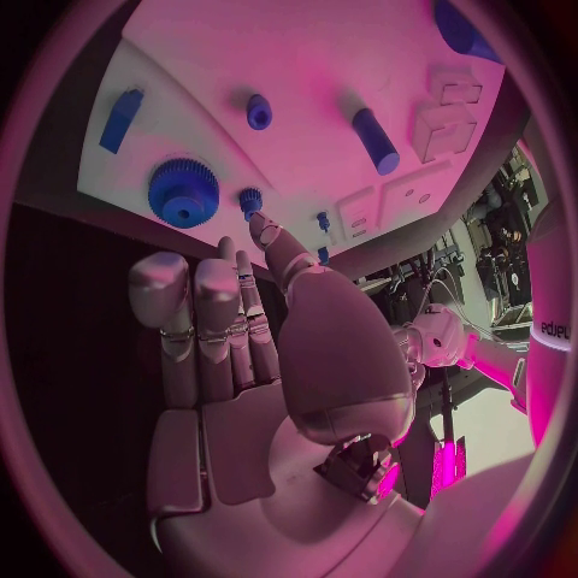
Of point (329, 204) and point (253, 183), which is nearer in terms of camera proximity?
point (253, 183)

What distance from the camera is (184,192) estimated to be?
0.10m

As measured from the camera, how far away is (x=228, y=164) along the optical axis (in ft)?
0.36

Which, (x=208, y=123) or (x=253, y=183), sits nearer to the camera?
(x=208, y=123)

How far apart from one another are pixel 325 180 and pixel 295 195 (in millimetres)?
34

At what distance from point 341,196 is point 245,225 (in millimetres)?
120

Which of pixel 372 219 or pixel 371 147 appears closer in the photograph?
pixel 371 147

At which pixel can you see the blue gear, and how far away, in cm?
(183, 194), 9.8 cm

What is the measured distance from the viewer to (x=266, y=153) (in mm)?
98

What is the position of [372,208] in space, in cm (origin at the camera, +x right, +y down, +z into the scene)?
(12.4, -9.1, 19.8)

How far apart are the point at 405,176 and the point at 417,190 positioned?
39 millimetres

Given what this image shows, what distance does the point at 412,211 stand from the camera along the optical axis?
0.720ft

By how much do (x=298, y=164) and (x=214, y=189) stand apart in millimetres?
68

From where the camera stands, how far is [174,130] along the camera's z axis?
0.07 metres

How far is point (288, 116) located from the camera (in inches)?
3.05

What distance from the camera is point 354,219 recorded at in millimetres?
212

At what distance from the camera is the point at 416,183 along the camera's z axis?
0.505 ft

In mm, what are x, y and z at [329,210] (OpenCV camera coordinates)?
(58, -83, 197)
